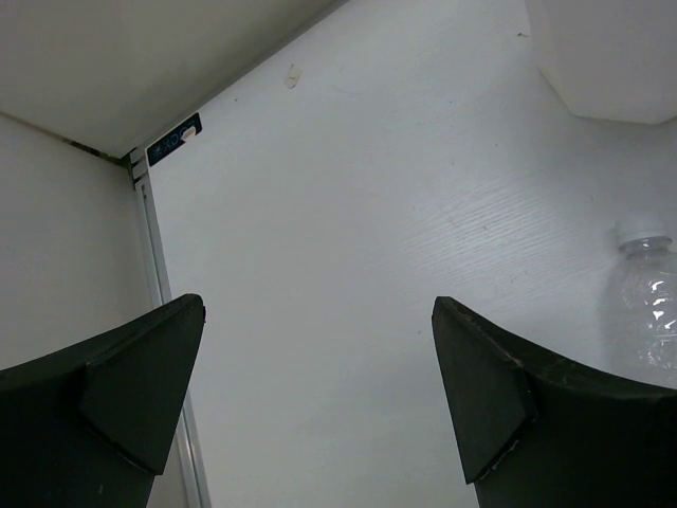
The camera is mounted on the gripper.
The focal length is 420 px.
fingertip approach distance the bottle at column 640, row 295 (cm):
10.3
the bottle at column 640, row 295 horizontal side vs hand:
right
